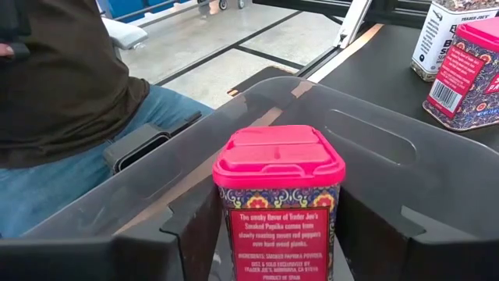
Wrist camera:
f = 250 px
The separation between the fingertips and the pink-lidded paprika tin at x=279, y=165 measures 33 mm.
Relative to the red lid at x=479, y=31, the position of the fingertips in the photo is lower.
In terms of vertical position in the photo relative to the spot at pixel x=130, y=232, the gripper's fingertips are further up.
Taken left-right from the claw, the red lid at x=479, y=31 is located 161 mm to the right.
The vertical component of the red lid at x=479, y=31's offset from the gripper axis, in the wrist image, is 66 mm up.
